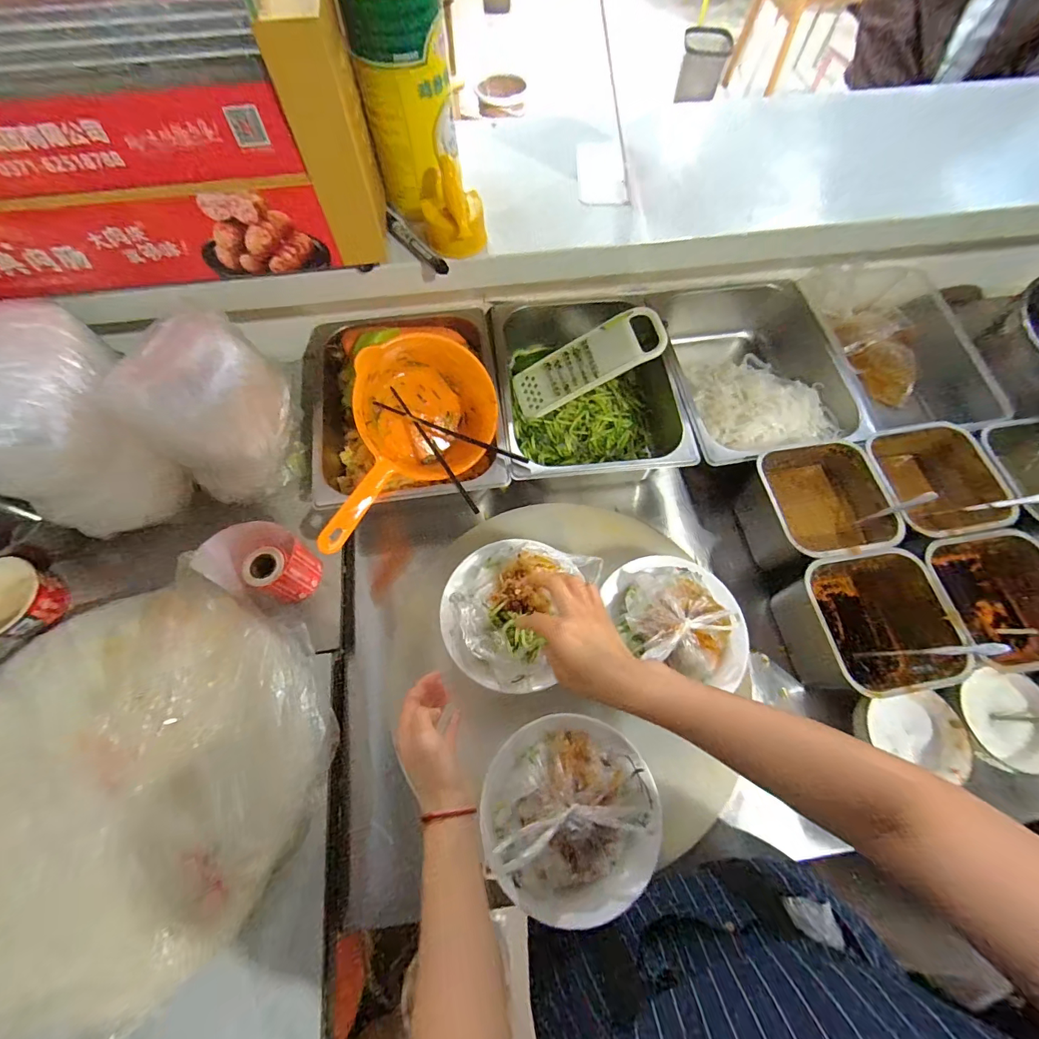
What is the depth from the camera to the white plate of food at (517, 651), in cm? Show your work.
Edge pixels: (538, 541), (480, 685)
Physical size parallel to the image plane ≈ 19.1 cm
Size in pixels = √((538 − 480)² + (685 − 541)²) = 155 px
Focal length ≈ 450 px
Depth = focal length × physical size / size in pixels = 450 × 19.1 / 155 = 55.5 cm
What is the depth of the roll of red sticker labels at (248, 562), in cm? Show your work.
Edge pixels: (192, 553), (321, 582)
Physical size parallel to the image plane ≈ 16.8 cm
Size in pixels = √((321 − 192)² + (582 − 553)²) = 132 px
Depth = focal length × physical size / size in pixels = 450 × 16.8 / 132 = 57.3 cm
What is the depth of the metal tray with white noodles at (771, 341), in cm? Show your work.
Edge pixels: (696, 289), (754, 460)
Physical size parallel to the image plane ≈ 29.7 cm
Size in pixels = √((754 − 696)² + (460 − 289)²) = 181 px
Depth = focal length × physical size / size in pixels = 450 × 29.7 / 181 = 73.8 cm
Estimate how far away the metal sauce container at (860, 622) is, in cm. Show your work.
Edge pixels: (773, 620), (955, 620)
Physical size parallel to the image plane ≈ 22.7 cm
Size in pixels = 955 − 773 = 182 px
Depth = focal length × physical size / size in pixels = 450 × 22.7 / 182 = 56.1 cm
